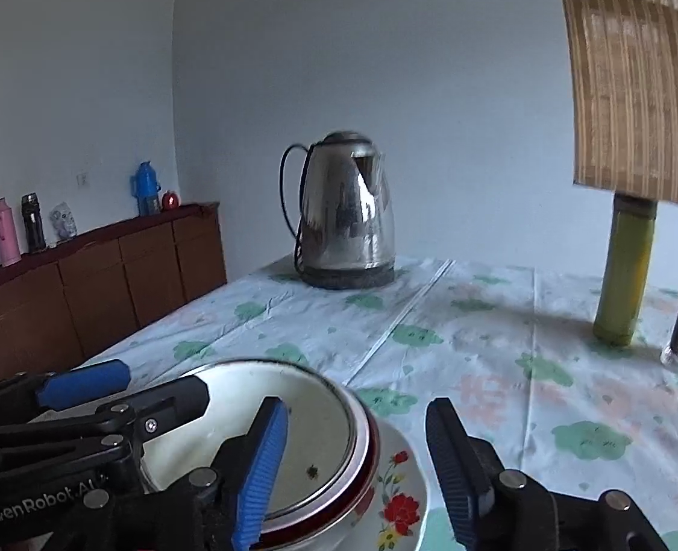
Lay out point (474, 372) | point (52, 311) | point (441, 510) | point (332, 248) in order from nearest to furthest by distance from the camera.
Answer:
point (441, 510) < point (474, 372) < point (332, 248) < point (52, 311)

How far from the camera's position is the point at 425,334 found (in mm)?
420

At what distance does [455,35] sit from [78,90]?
223.6cm

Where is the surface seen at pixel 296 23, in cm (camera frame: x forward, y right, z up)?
(178.3, -26.1, 147.6)

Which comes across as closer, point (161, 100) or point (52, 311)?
point (52, 311)

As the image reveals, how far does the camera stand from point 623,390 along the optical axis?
274 millimetres

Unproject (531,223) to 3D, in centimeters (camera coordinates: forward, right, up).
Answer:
(157.1, 90.4, 26.1)

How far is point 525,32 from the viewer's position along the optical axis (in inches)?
51.02

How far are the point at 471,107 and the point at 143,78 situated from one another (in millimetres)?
2211

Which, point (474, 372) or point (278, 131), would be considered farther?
point (278, 131)

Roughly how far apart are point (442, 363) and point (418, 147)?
1570mm

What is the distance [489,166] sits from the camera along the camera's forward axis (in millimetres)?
1593

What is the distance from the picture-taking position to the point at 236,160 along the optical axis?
2.282 m

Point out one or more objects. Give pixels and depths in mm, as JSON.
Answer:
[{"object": "steel kettle", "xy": [343, 208], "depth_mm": 575}, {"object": "red-rimmed bowl", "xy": [351, 513], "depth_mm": 126}, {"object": "white enamel bowl", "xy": [314, 427], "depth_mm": 183}, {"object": "flowered plate", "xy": [401, 510], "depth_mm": 159}]

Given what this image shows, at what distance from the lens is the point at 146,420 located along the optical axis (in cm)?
11.5

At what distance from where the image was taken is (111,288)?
5.834ft

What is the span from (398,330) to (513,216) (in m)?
1.433

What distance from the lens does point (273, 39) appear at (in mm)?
1883
